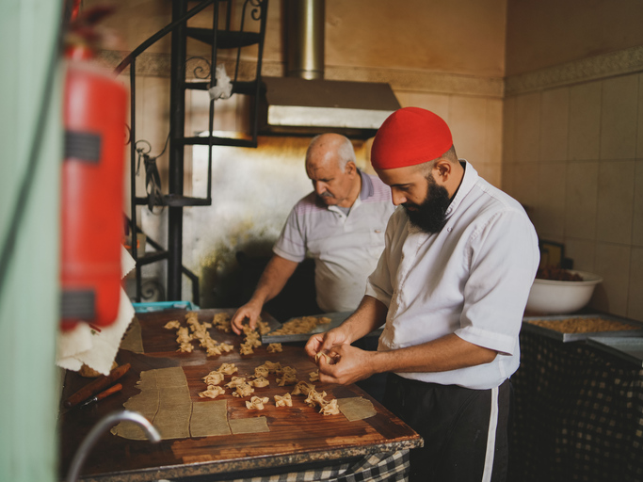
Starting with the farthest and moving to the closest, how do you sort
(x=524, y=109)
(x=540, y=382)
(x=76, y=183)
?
(x=524, y=109), (x=540, y=382), (x=76, y=183)

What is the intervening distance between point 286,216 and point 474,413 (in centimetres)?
274

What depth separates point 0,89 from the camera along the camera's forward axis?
57 centimetres

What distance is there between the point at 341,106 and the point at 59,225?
10.4 ft

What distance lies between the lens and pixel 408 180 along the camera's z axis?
1705mm

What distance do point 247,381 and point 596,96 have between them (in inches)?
118

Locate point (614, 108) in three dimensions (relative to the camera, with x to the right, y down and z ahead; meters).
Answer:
(1.84, -0.83, 3.44)

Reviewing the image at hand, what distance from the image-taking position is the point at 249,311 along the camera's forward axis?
2620 mm

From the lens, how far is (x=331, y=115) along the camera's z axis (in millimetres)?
3558

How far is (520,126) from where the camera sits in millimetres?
4386

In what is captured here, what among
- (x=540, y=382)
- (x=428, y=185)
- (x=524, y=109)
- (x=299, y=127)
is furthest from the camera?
(x=524, y=109)

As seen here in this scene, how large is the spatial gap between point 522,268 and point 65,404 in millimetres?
1375

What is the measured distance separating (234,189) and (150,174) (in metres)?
0.87

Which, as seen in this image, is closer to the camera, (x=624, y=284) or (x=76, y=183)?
(x=76, y=183)

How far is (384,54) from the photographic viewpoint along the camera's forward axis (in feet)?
14.3

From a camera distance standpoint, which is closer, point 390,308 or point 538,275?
point 390,308

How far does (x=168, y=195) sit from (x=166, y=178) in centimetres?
61

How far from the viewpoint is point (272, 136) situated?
4.20 meters

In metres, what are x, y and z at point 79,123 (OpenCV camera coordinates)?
(-0.25, -0.12, 0.57)

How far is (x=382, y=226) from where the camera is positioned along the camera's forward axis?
120 inches

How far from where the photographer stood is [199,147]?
4.01 m

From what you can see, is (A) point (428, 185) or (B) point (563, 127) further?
(B) point (563, 127)

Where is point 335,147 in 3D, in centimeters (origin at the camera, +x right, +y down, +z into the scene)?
(7, -47, 280)
